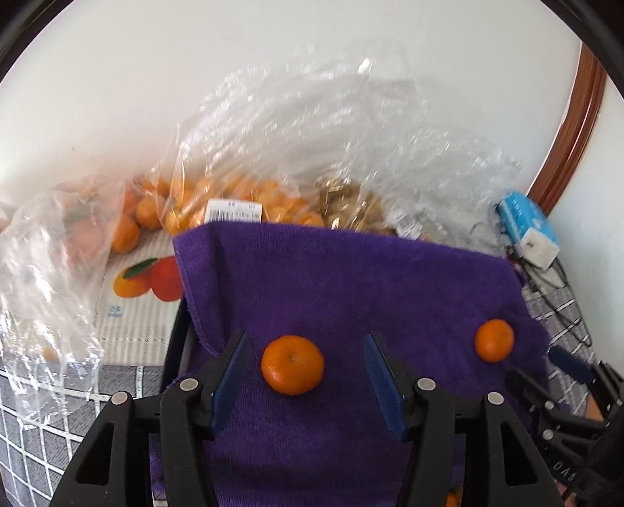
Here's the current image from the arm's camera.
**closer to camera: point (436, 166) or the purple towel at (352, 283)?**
the purple towel at (352, 283)

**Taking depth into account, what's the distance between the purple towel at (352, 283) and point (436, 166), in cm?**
about 18.0cm

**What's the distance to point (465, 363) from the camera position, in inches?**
about 6.9in

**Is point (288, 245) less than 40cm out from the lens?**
yep

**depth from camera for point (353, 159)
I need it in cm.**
about 26.3cm

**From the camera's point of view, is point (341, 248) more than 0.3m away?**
nope

